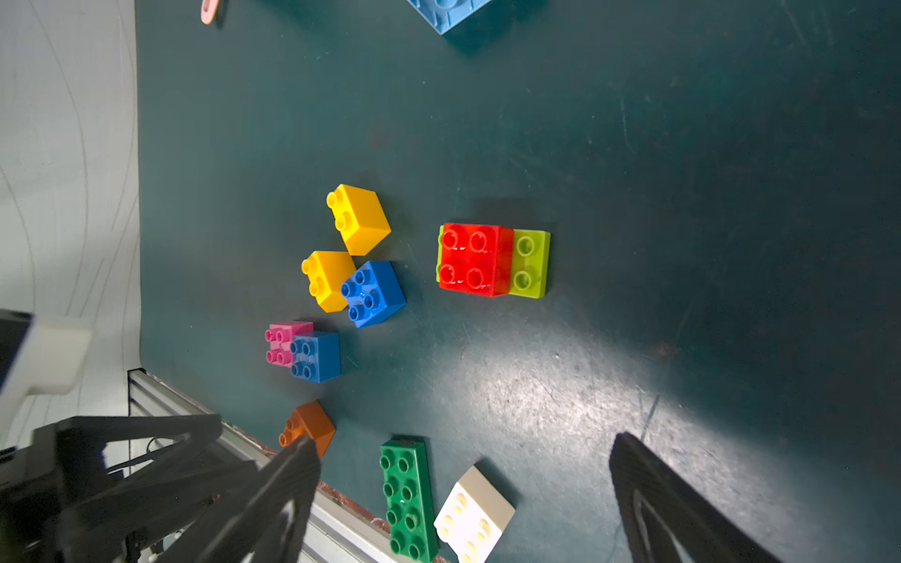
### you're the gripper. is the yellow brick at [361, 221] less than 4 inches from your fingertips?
no

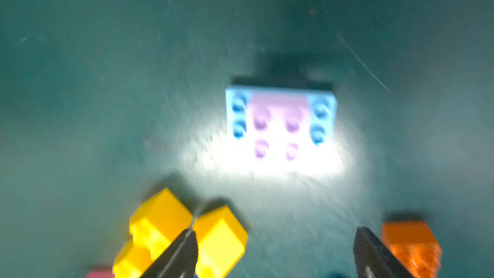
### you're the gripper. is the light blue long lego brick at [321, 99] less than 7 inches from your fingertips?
yes

